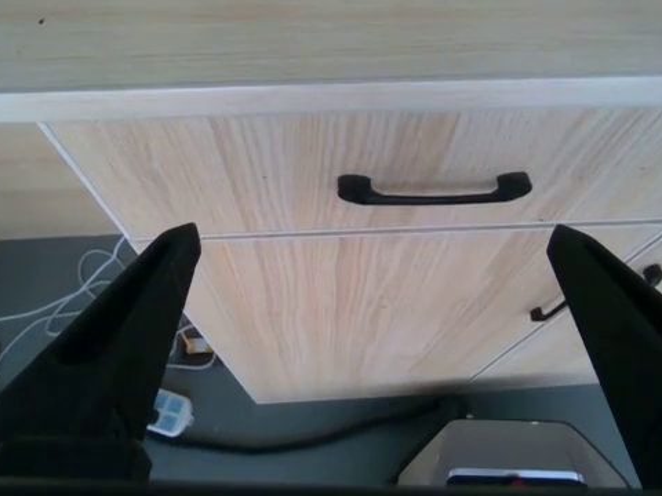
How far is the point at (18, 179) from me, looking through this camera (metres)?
0.924 m, roughly.

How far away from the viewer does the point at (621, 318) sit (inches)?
3.9 in or so.

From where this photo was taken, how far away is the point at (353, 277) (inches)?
About 16.6 in.

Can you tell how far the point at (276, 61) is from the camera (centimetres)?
23.3 cm or so.

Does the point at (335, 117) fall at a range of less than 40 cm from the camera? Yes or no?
Yes

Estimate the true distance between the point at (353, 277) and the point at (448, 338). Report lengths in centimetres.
Looks like 24.9 cm.

